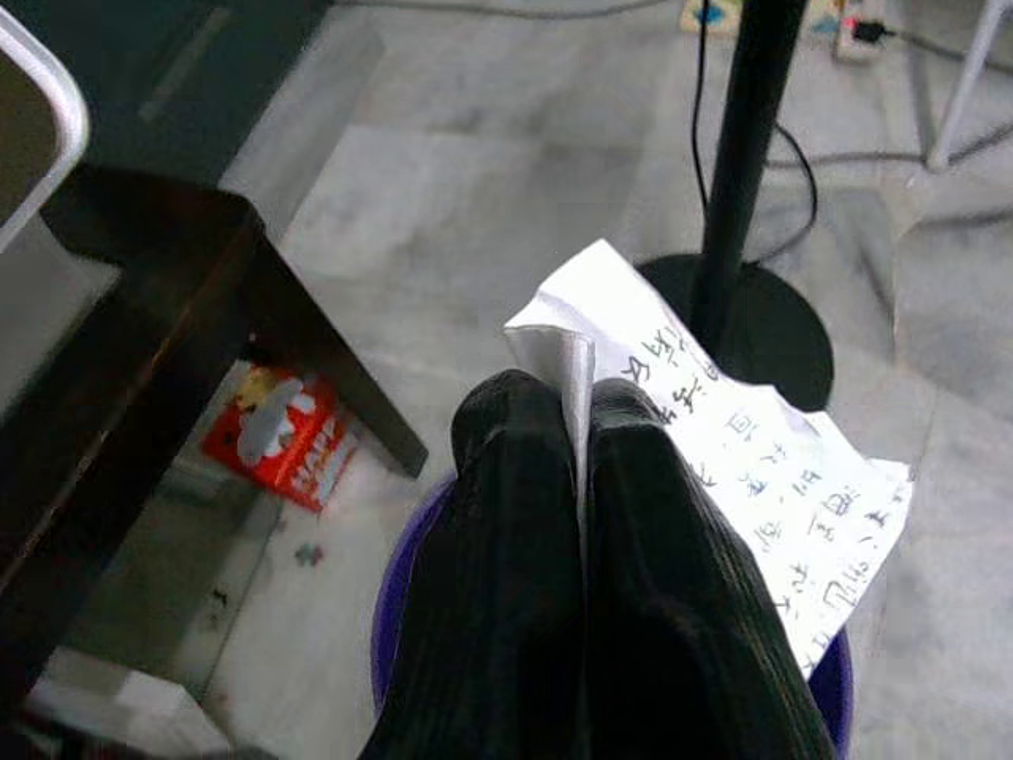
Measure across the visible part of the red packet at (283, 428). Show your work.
Physical size ≈ 14.5 cm
Opposite edges: (231, 400), (346, 463)
Size in pixels = √((346 − 231)² + (463 − 400)²) = 131 px
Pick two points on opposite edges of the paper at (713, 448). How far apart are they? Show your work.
Physical size ≈ 8.3 cm
Opposite edges: (535, 295), (869, 582)
Size in pixels = √((869 − 535)² + (582 − 295)²) = 440 px
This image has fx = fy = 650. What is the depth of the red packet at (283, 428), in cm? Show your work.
Distance from the camera = focal length × physical size ÷ size in pixels = 650 × 14.5 ÷ 131 = 71.9 cm
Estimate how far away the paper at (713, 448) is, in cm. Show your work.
Distance from the camera = focal length × physical size ÷ size in pixels = 650 × 8.3 ÷ 440 = 12.3 cm
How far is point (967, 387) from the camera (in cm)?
70.5
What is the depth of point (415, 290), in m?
0.87
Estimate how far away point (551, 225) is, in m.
0.88
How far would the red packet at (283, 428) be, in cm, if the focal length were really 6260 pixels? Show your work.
Distance from the camera = focal length × physical size ÷ size in pixels = 6260 × 14.5 ÷ 131 = 692.9 cm
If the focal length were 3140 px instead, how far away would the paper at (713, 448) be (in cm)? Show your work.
Distance from the camera = focal length × physical size ÷ size in pixels = 3140 × 8.3 ÷ 440 = 59.2 cm
